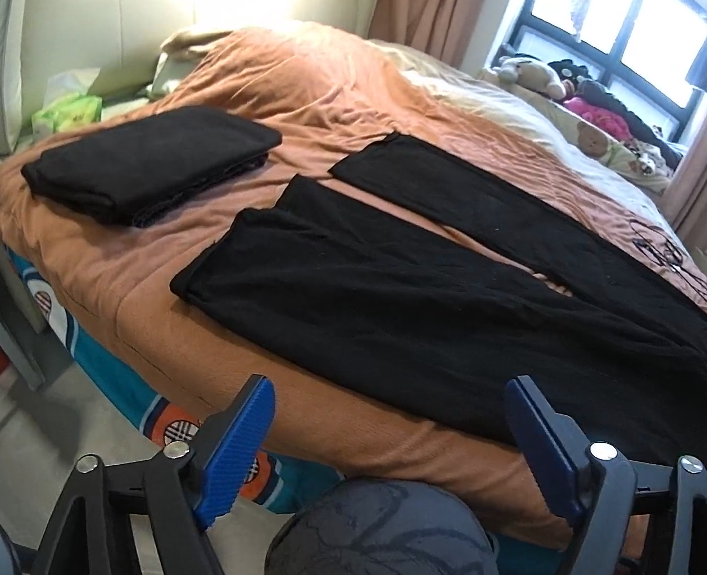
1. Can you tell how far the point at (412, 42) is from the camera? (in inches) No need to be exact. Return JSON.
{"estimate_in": 54}
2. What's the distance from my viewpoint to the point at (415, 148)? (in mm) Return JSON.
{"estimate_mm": 603}
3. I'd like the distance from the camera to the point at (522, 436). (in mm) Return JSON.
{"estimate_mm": 90}
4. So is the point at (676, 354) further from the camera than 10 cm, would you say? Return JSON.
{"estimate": true}
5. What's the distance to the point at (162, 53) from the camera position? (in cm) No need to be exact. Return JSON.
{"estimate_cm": 53}
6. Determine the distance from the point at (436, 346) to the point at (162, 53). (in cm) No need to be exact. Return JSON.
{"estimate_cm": 77}
